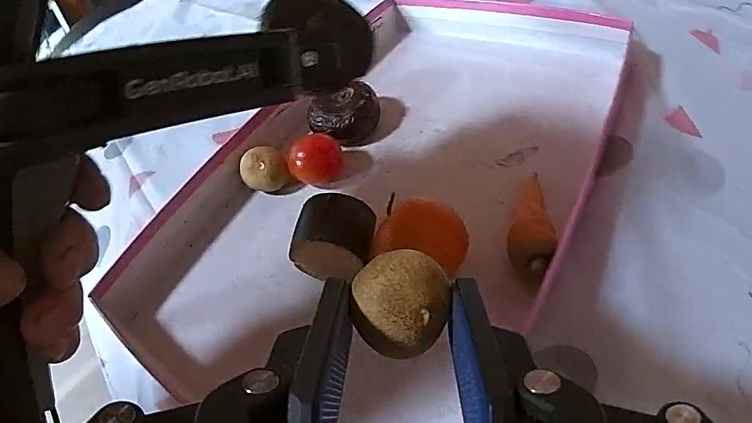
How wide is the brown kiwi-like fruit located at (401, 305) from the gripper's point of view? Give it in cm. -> 2.7 cm
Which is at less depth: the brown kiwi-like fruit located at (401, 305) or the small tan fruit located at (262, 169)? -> The brown kiwi-like fruit
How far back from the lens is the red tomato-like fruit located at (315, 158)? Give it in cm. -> 24.8 cm
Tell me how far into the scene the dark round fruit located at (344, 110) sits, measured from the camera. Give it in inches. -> 10.5 in
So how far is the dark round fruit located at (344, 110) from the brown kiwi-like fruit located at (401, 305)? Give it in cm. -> 17.4 cm
